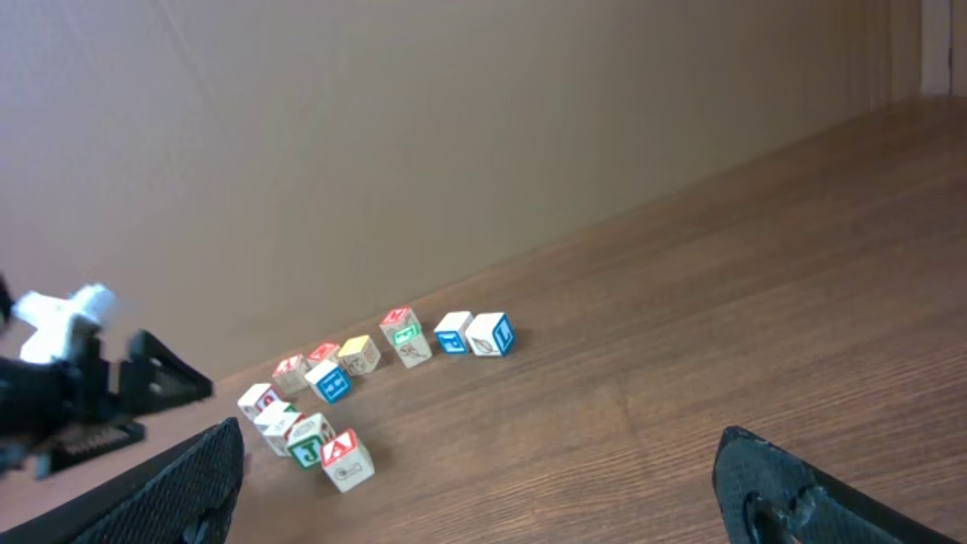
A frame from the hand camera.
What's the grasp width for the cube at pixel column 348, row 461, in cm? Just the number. 3.4
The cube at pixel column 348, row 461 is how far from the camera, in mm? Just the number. 373
